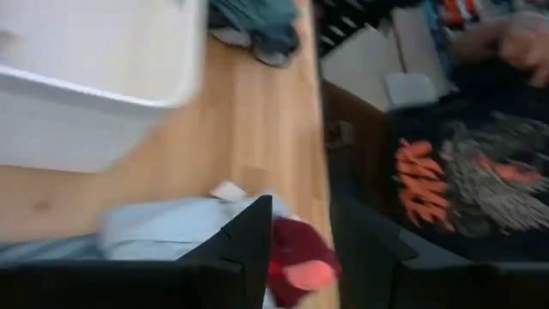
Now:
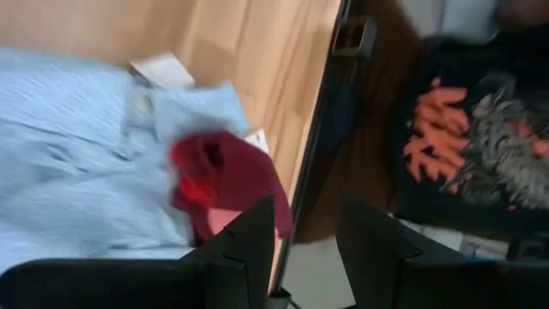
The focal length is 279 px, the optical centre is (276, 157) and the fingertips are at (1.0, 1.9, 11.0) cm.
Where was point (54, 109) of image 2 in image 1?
[185, 228]
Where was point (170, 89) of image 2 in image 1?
[237, 201]
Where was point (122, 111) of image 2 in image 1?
[217, 221]
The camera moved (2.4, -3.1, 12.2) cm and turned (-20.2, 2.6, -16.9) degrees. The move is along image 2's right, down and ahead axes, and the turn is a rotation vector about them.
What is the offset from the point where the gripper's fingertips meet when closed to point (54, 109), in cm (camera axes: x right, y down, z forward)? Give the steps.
Match in image 1: (185, 228)
Lens distortion: small
Corrected for the turn = (185, 228) rotated by (20.2, -2.6, 16.9) degrees = (169, 98)
Shift in x = 169 - 54 = 115 px
Pixels from centre = 169 - 276 = -107 px
Depth = (focal length * move right - pixels from centre * move ahead) / shift = (279 * 2.4 - (-107) * 12.2) / 115 = (669.6 - (-1305.4)) / 115 = 1975 / 115 = 17.2 cm
Right of the camera ~ -13.9 cm
Down from the camera ~ -3.0 cm
Offset = (right, down, depth) - fingertips = (-13.9, -3.0, 17.2) - (1.0, 1.9, 11.0) = (-14.9, -4.9, 6.2) cm
Between the fingers? no
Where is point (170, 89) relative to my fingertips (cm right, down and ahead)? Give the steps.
Match in image 1: (237, 201)
Lens distortion: small
Corrected for the turn = (237, 201) rotated by (20.2, -2.6, 16.9) degrees = (227, 87)
Shift in x = 227 - 170 = 57 px
Pixels from centre = 227 - 276 = -49 px
Depth = (focal length * move right - pixels from centre * move ahead) / shift = (279 * 2.4 - (-49) * 12.2) / 57 = (669.6 - (-597.8)) / 57 = 1267.4 / 57 = 22.2 cm
Right of the camera = (x - centre x) * depth / focal length = (170 - 276) * 22.2 / 279 = -8.4 cm
Down from the camera = (y - centre y) * depth / focal length = (89 - 157) * 22.2 / 279 = -5.4 cm
Offset = (right, down, depth) - fingertips = (-8.4, -5.4, 22.2) - (1.0, 1.9, 11.0) = (-9.4, -7.3, 11.2) cm
Between the fingers? no
